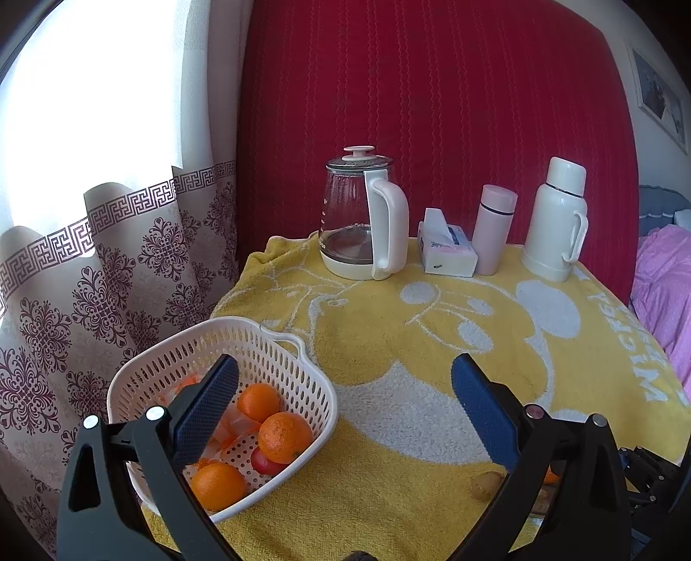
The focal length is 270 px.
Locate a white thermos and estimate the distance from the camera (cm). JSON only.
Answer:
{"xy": [557, 220], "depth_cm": 37.4}

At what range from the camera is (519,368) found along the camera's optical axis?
0.845ft

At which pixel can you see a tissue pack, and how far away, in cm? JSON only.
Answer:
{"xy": [447, 250], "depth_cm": 42.3}

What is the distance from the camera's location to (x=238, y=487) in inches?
5.47

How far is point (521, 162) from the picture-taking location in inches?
26.93

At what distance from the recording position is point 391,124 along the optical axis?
0.714 metres

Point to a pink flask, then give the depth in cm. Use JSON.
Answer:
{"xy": [492, 230], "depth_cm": 39.8}

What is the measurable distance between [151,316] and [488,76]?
4.071 ft

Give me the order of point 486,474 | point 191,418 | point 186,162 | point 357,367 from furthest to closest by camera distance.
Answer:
point 186,162 > point 357,367 > point 486,474 > point 191,418

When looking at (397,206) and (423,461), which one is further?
(397,206)

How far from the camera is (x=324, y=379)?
0.184 metres

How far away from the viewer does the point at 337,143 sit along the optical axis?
75.4cm

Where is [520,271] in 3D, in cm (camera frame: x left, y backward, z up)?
(-36.4, -45.7, 2.3)

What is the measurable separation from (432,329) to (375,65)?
83.7cm

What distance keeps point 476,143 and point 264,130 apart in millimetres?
700

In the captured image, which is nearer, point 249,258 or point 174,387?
point 174,387

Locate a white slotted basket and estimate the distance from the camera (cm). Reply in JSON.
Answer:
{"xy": [302, 380], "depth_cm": 20.6}

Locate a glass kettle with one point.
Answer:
(365, 220)

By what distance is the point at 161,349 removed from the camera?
199mm

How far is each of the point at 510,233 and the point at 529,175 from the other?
225 mm

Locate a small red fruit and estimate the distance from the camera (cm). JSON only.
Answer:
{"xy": [264, 463], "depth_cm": 16.2}

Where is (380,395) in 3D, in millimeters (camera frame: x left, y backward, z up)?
(-38, -249, -114)

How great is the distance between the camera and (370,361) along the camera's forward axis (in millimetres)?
288
